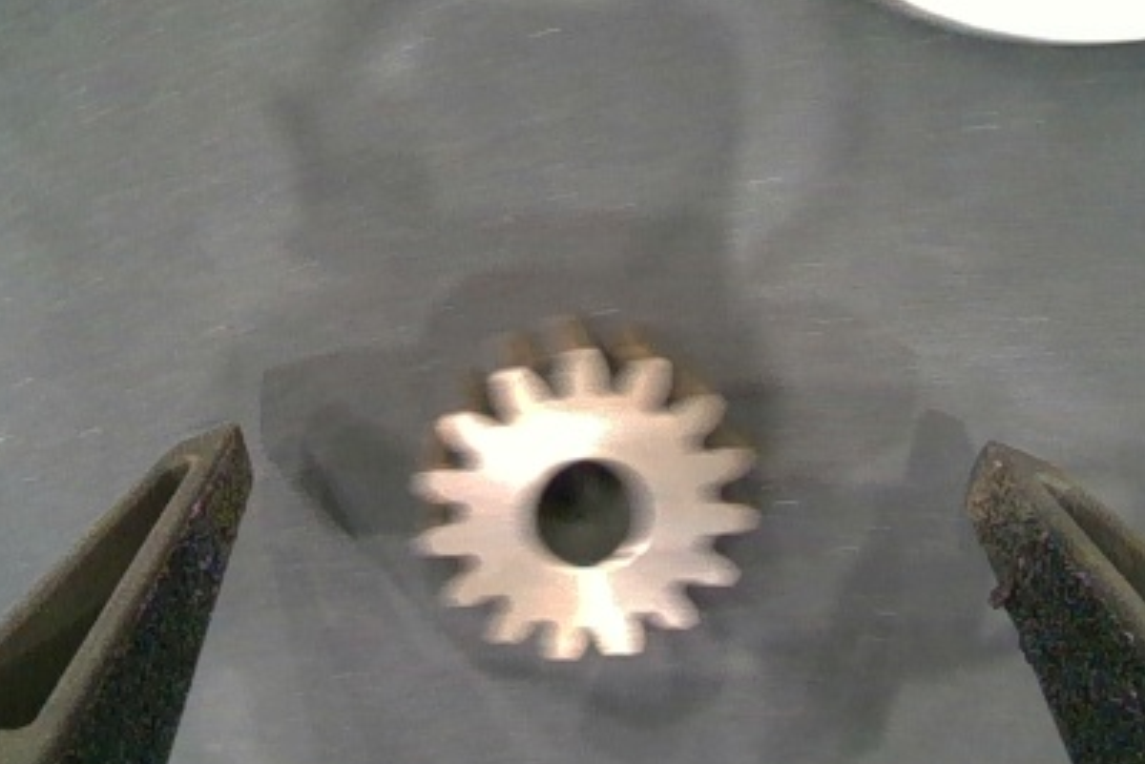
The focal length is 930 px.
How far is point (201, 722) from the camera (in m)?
0.154
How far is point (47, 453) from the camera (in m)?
0.136
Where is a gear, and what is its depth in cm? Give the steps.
Location: (585, 447)
Opposite edges: (448, 508), (720, 492)
Size in the image = √((720 − 448)² + (508 − 492)²) = 272 px
True size ≈ 3.5 cm
Depth = focal length × true size ÷ size in the image = 930 × 3.5 ÷ 272 = 12.0 cm
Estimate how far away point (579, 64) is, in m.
0.121
